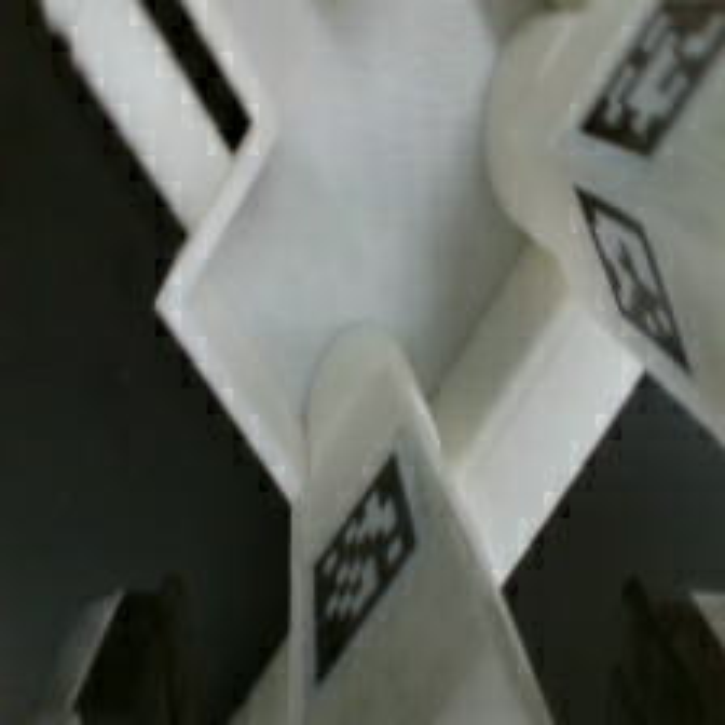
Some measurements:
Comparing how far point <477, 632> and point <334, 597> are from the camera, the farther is point <334, 597>.
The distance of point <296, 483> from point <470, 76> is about 76 mm.
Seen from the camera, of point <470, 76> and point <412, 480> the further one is point <470, 76>.
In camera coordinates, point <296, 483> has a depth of 123 mm.
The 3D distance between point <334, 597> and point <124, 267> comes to 81 mm.
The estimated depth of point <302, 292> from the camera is 142 mm.
